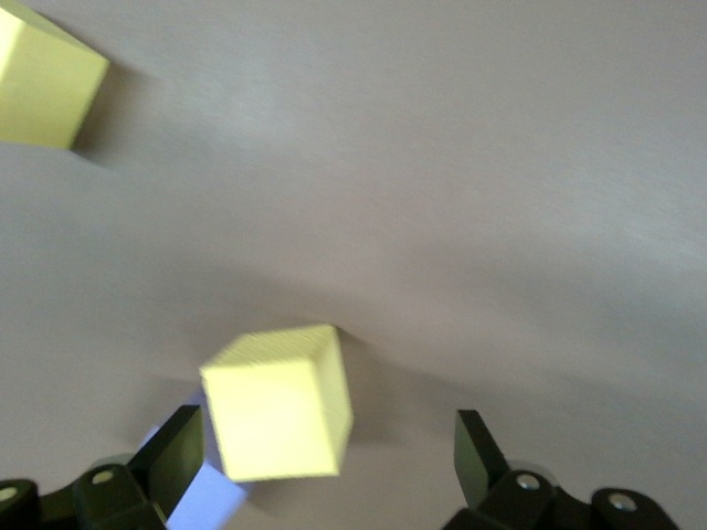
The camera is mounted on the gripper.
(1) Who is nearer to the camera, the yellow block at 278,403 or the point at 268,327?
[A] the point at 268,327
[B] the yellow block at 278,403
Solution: B
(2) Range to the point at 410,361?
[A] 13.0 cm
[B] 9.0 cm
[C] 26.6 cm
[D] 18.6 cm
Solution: C
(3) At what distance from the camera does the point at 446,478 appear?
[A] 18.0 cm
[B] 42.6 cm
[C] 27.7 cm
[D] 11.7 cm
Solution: C
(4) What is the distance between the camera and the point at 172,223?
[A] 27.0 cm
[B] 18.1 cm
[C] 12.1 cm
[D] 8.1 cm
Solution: A
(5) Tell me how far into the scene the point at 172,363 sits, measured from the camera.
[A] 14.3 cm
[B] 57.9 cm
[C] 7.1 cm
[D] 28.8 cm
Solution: D
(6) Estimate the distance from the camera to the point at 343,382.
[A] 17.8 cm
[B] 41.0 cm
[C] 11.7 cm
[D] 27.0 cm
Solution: D
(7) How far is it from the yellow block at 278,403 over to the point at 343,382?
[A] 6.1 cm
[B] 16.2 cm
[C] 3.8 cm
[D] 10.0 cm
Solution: A
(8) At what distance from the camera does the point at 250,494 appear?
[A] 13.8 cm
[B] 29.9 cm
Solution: B
